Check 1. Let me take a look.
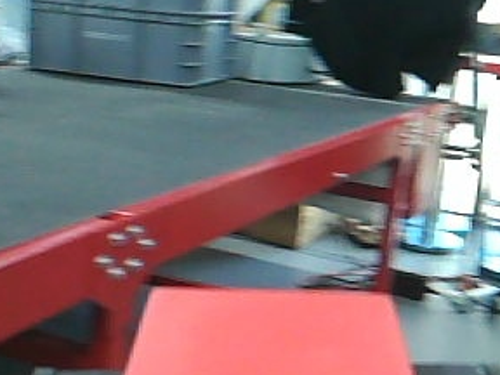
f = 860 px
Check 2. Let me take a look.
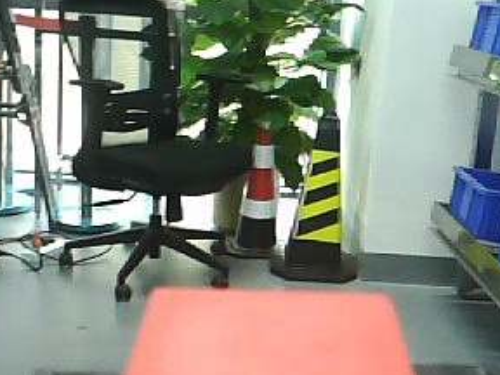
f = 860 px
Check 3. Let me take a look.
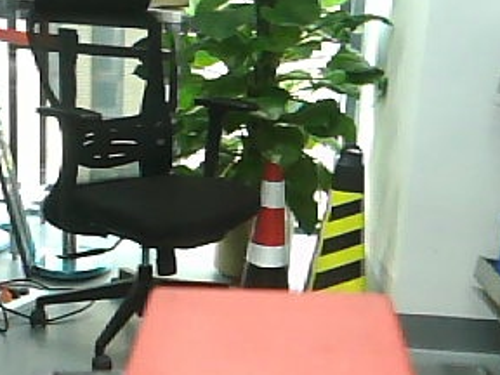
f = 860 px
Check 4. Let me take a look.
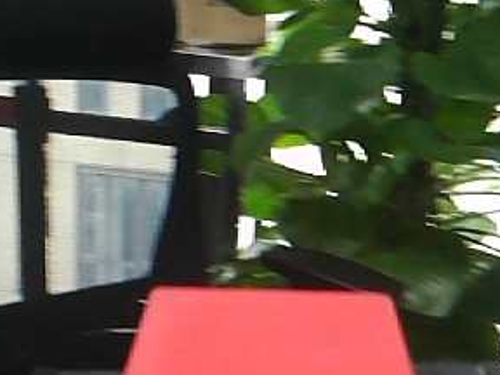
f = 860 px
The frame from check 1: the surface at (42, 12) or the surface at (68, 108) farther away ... surface at (42, 12)
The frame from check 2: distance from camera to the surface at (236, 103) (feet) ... 11.3
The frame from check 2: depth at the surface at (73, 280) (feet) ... 9.8
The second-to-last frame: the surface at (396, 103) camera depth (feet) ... 9.1
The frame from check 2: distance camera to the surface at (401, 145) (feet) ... 9.9
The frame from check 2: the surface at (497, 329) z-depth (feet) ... 9.1
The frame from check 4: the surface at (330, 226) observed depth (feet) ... 4.3
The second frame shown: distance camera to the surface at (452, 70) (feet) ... 9.5
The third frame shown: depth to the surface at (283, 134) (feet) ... 9.2
